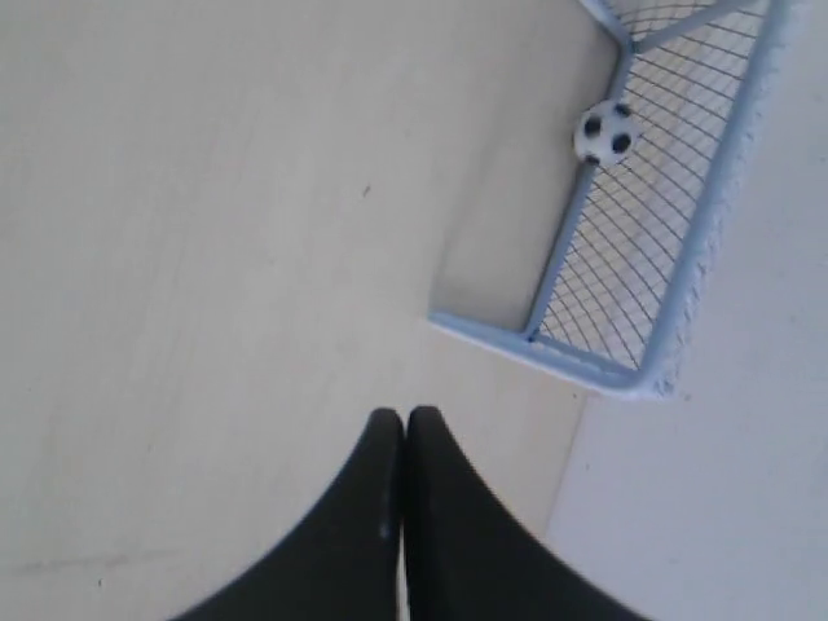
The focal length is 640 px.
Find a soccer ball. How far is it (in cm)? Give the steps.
Position in the image: (604, 133)
Endpoints: (587, 161), (624, 103)
Apparent span = √((624 − 587)² + (161 − 103)²) = 69 px
Real span ≈ 4.0 cm
Depth = focal length × real span ÷ apparent span = 640 × 4.0 ÷ 69 = 37.1 cm
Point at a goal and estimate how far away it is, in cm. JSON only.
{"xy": [544, 351], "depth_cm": 29.1}
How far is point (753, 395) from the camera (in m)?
0.387
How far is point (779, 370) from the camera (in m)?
0.379
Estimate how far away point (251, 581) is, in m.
0.065
